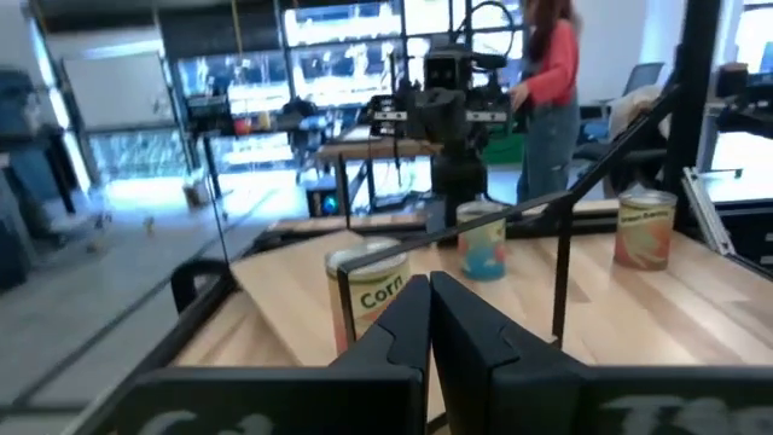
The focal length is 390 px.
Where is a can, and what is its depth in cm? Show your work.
Pixel: (647, 207)
Edge pixels: (638, 268), (649, 190)
Size in the image = √((649 − 638)² + (268 − 190)²) = 79 px
True size ≈ 10.8 cm
Distance = focal length × true size / size in the image = 390 × 10.8 / 79 = 53.3 cm
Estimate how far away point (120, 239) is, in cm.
330.1
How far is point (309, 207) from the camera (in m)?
2.655
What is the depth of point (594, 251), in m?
0.612
